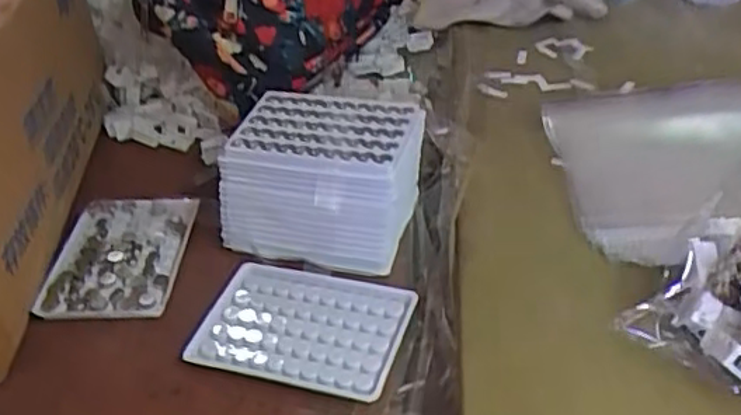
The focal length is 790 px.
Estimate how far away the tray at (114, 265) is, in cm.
59.2
